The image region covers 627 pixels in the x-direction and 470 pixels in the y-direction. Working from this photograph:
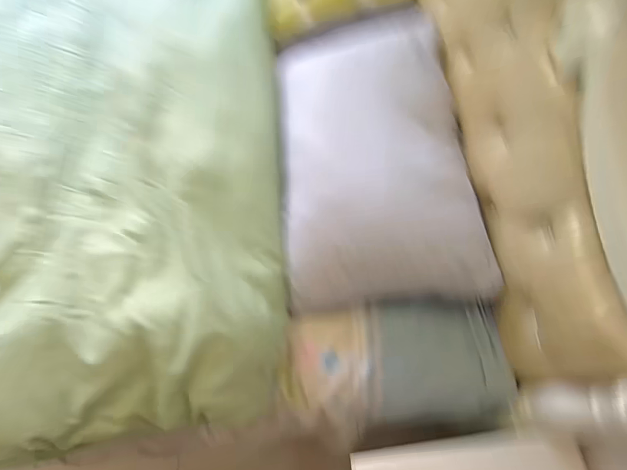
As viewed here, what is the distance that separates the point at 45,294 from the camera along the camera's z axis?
63.5cm

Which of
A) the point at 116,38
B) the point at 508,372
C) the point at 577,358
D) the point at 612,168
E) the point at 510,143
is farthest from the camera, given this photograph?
the point at 116,38

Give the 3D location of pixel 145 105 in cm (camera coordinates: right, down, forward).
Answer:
(-38.5, -29.7, 83.4)

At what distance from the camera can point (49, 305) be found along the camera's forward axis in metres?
0.606

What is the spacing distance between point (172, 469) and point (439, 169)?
1.113 metres

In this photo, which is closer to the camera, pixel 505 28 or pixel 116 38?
pixel 505 28

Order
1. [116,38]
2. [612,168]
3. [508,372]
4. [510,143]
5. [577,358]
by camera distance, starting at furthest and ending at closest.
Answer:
[116,38] > [508,372] > [510,143] > [577,358] > [612,168]

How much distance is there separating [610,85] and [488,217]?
0.297 m

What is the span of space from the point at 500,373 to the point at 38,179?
3.345 feet

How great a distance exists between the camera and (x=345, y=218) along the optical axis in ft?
2.259

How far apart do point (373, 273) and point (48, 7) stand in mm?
1202

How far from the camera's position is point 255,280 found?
0.689 metres

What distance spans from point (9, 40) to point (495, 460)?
1519 millimetres

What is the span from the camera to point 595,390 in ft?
1.625

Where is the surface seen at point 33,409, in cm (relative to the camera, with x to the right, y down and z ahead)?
(-43.2, 26.9, 57.6)

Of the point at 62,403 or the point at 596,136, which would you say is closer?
the point at 596,136

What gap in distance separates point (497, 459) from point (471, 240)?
413mm

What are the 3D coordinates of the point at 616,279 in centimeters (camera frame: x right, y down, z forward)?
(37.8, 5.5, 44.5)

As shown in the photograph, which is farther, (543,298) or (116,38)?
(116,38)

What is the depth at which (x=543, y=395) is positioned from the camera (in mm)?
619

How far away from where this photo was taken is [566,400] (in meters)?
0.566

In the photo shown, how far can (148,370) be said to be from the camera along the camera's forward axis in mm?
591

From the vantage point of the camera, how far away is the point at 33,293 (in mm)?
650
